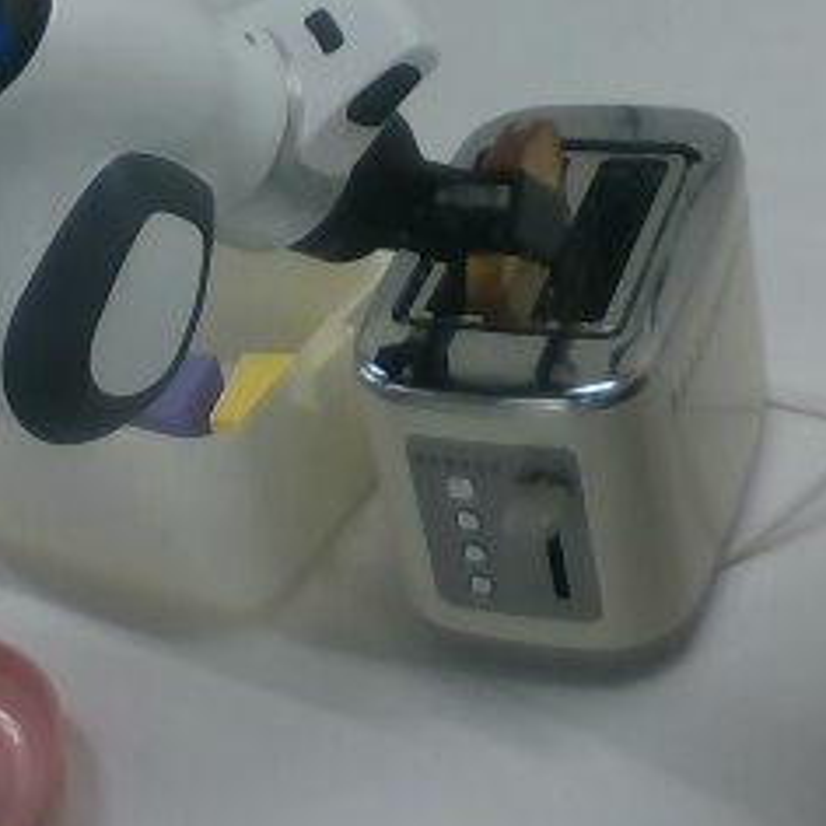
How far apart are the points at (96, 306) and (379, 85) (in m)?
0.15
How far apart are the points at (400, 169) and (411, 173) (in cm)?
0.8
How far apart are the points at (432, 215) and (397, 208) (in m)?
0.03
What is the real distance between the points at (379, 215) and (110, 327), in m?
0.17
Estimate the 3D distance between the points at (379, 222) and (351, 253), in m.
0.02
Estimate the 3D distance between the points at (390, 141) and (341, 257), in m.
0.06
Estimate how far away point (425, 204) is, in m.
0.90
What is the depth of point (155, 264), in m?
0.76
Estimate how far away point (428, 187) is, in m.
0.90
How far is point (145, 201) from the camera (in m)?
0.76
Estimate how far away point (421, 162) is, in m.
0.90
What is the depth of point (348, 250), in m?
0.90
